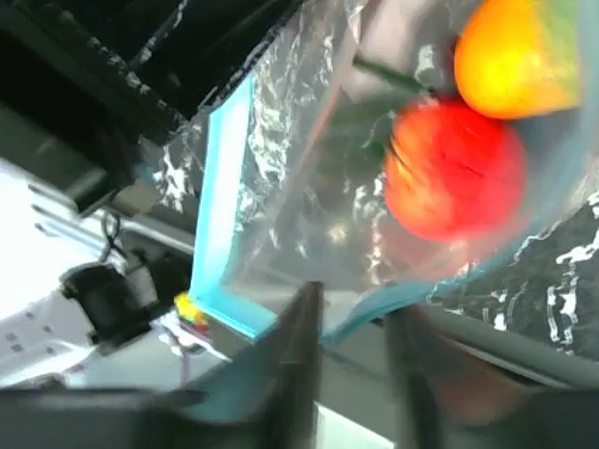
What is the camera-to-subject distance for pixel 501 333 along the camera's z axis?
1.359ft

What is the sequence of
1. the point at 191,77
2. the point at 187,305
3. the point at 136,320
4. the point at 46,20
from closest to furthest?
the point at 46,20, the point at 191,77, the point at 136,320, the point at 187,305

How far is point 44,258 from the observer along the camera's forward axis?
0.854m

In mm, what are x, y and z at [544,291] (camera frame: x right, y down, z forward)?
(178, 48, 381)

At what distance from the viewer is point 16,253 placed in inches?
32.72

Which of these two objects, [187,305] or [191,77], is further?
[187,305]

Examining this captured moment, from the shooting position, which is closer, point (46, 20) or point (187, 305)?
point (46, 20)

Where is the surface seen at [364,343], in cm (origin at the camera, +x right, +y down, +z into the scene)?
(6.0, 10.9, 50.5)

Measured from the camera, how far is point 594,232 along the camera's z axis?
1.138ft

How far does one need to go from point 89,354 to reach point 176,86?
1.579ft

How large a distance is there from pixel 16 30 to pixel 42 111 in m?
0.016

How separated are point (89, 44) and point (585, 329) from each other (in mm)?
373

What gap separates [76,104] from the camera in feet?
0.391

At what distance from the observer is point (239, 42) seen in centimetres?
13.7

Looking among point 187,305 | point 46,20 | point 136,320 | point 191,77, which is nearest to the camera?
point 46,20

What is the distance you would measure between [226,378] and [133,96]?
65 mm

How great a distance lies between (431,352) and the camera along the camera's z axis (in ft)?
0.320

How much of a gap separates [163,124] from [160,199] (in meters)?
0.521

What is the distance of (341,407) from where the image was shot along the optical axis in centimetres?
54.9

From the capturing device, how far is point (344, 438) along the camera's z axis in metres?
0.568

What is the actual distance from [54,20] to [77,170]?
0.030 meters

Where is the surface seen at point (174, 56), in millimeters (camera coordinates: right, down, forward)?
(-29, -39, 131)
